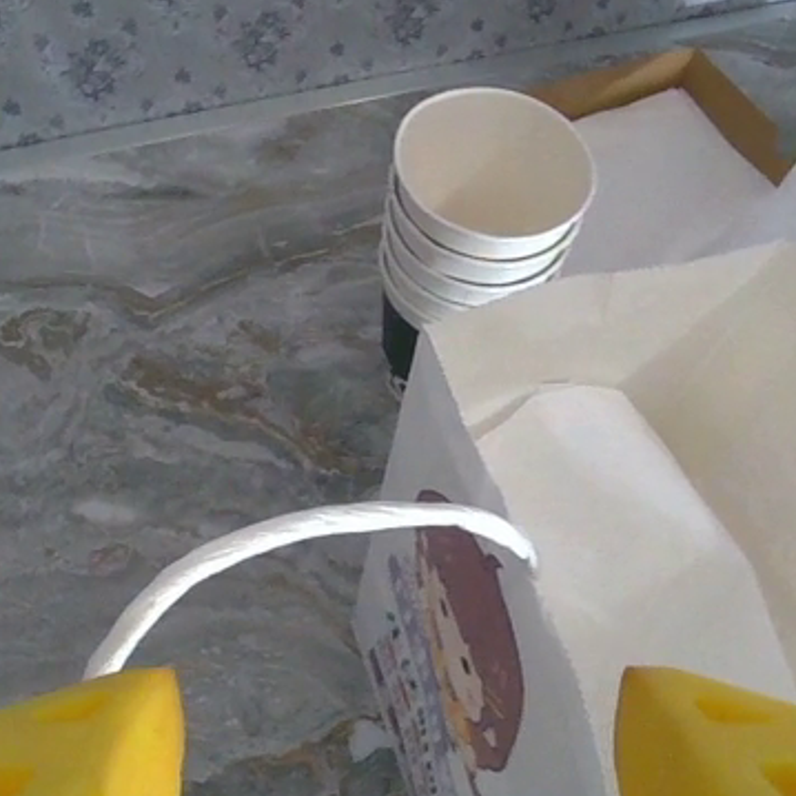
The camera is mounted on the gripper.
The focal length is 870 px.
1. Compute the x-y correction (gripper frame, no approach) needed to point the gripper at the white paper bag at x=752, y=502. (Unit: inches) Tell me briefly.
Move 4.7 in to the right and 3.4 in down.
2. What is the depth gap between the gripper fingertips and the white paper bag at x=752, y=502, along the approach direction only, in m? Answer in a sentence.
In the pointing direction, the distance still to close between the jaws and the white paper bag at x=752, y=502 is 0.177 m.
